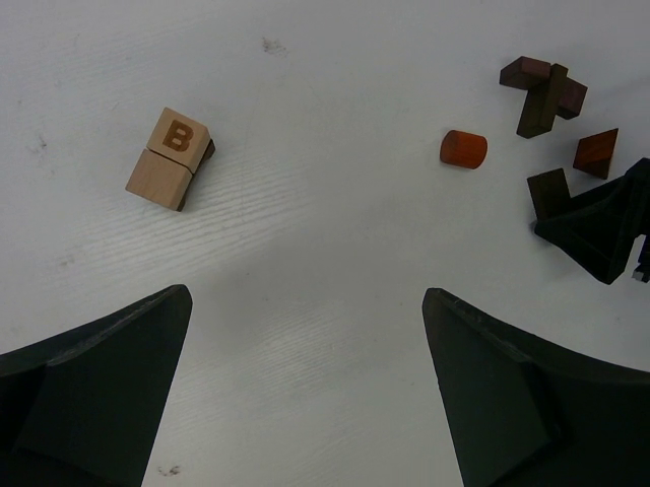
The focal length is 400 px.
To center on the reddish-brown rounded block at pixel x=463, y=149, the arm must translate right.
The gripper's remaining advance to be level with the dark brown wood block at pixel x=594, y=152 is 0.218 metres.
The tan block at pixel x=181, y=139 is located 0.165 metres from the end effector's fingertips.
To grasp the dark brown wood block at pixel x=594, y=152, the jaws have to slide right.
